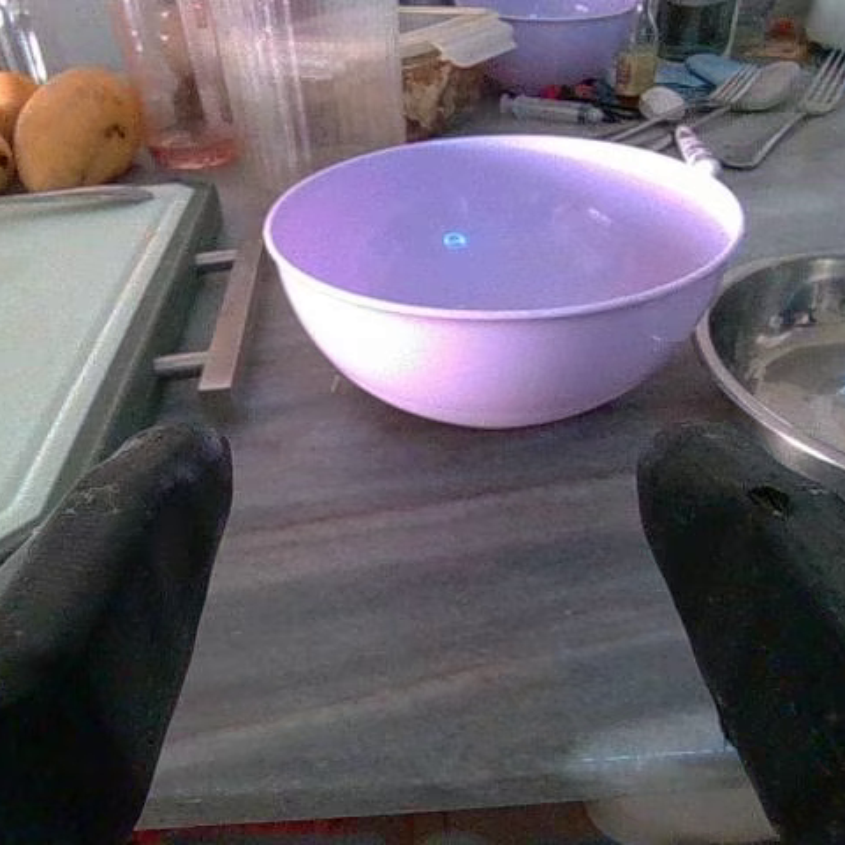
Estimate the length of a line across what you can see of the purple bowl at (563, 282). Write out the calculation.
Physical size ~ 11.3 cm
Opposite edges: (282, 282), (719, 282)
Apparent size = 719 - 282 = 437 px
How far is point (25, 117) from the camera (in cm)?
40.1
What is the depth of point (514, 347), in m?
0.166
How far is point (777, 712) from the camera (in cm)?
6.8
